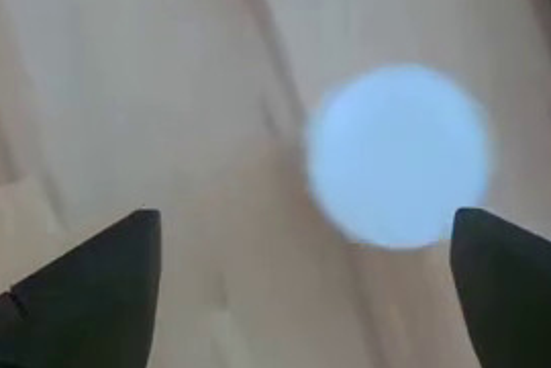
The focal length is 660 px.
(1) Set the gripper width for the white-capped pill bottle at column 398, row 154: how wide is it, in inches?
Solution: 1.8 inches.
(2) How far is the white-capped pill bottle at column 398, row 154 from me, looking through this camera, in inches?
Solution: 6.4 inches.
